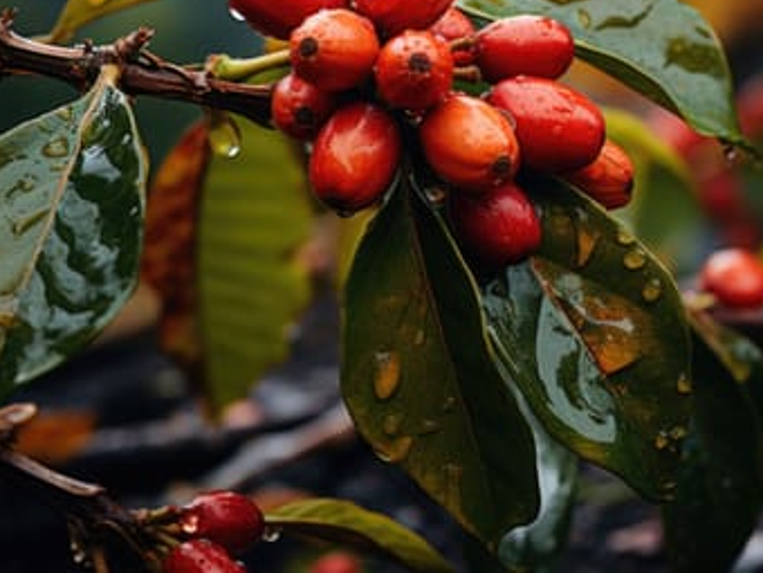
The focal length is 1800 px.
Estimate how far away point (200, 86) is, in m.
0.249
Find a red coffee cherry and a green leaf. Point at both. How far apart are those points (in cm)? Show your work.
Red coffee cherry: at (550, 122), depth ≈ 23.7 cm
Green leaf: at (25, 255), depth ≈ 22.9 cm
Offset across the image ≈ 6.9 cm
Depth offset = 23.7 - 22.9 = 0.8 cm
Straight-line distance = sqrt(offset across the image^2 + depth offset^2) = sqrt(6.9^2 + 0.8^2) = 6.9 cm
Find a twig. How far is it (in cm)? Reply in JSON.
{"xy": [81, 61], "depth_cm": 24.8}
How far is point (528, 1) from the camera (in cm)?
27.2
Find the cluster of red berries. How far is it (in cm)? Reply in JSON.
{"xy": [418, 77], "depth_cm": 22.8}
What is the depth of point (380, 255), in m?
0.246
